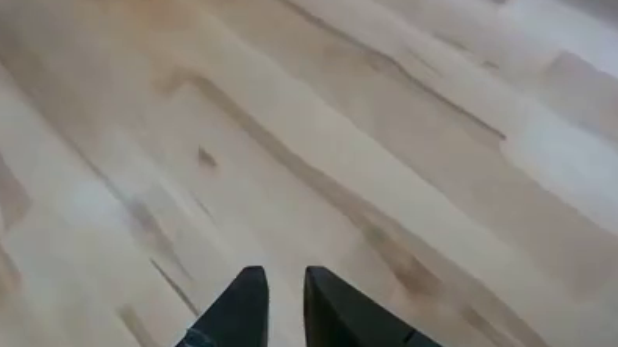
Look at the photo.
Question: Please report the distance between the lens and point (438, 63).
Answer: 38.7 cm

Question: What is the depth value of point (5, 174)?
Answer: 42.0 cm

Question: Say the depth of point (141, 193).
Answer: 38.9 cm

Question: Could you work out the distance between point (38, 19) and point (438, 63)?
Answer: 38.2 cm

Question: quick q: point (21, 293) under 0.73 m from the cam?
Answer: yes

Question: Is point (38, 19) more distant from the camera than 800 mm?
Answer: no

